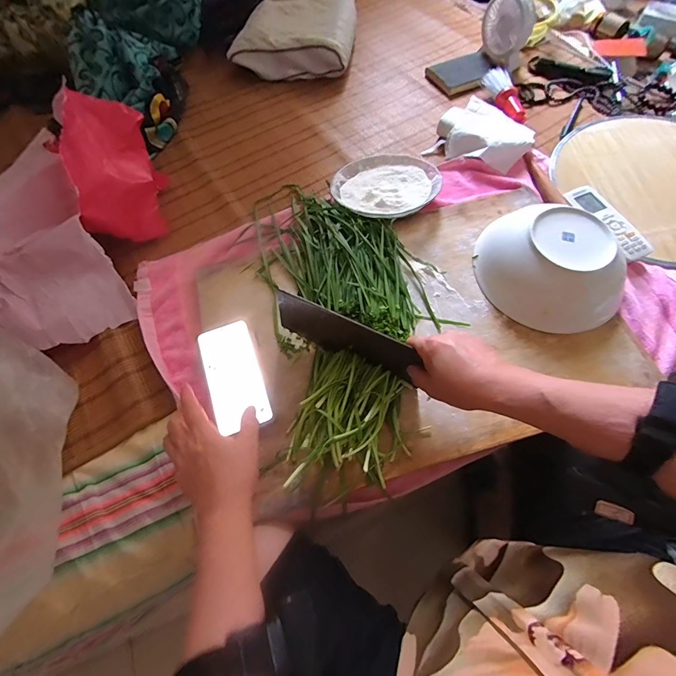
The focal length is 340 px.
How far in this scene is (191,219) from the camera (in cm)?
60.8

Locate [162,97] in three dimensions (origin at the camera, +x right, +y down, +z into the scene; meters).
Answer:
(-0.351, -0.481, 0.684)

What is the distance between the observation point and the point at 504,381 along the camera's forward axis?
31.7cm

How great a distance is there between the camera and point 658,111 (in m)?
0.66

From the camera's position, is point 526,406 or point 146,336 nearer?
point 526,406

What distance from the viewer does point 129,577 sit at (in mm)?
389

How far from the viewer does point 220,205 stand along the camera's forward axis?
2.042 feet

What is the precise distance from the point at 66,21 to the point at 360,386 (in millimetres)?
921

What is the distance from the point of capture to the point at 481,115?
62.8 cm

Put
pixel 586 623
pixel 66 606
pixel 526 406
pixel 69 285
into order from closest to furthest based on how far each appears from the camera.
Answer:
pixel 586 623 → pixel 526 406 → pixel 66 606 → pixel 69 285

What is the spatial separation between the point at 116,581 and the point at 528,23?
1.13 metres

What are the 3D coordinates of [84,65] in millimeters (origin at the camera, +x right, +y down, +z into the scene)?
(-490, -528, 663)

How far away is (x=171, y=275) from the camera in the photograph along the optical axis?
0.56 metres

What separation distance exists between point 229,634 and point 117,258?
0.55m

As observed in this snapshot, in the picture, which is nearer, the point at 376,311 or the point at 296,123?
the point at 376,311

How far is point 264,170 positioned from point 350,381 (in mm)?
469

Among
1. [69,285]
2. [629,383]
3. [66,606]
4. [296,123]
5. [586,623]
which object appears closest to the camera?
[586,623]

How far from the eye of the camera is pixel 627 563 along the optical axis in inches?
9.63

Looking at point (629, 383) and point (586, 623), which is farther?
point (629, 383)

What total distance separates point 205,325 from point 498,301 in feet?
1.40

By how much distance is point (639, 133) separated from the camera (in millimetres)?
625

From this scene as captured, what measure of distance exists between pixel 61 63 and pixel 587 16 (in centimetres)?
128.4

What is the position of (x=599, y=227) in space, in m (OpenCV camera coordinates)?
(0.346, -0.147, 0.453)
